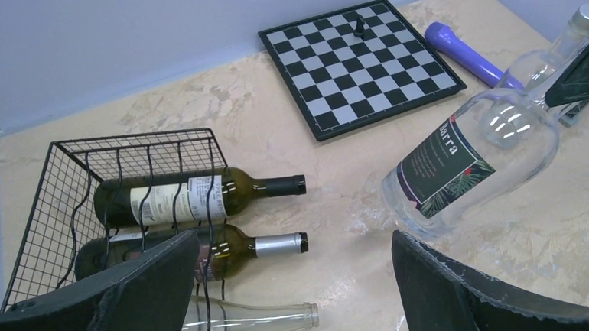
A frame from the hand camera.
How distant is the paper label at x=444, y=167 from the gripper fingertips? Give it in cm. Format: JSON

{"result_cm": 20.5}

In the direction the gripper is pointing, how far off is the wine bottle at x=239, y=248? Give it in cm. Format: JSON

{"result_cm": 14.0}

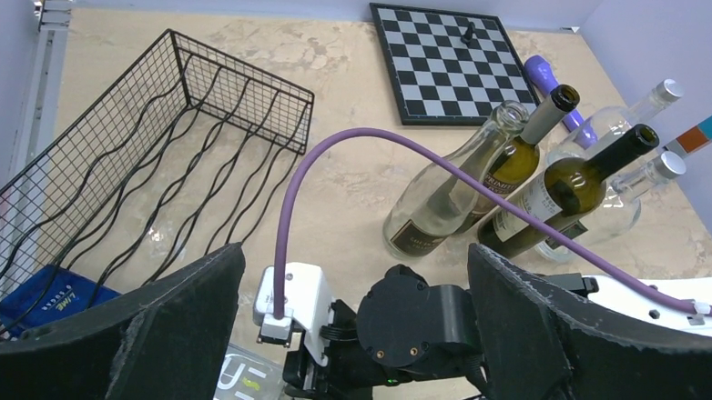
How distant is the wine bottle at x=513, y=167 from the gripper fingertips? Give it in cm. Format: JSON

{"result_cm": 35.7}

